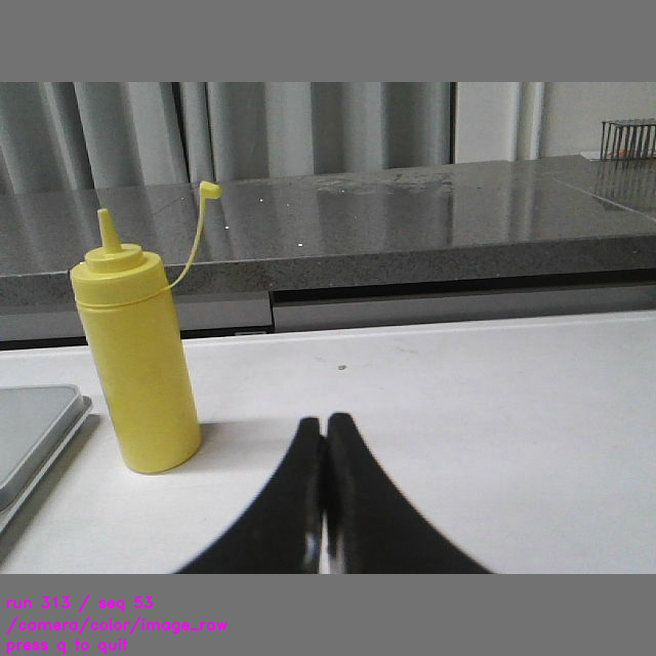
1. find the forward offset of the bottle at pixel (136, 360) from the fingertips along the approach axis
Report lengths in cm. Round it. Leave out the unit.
22
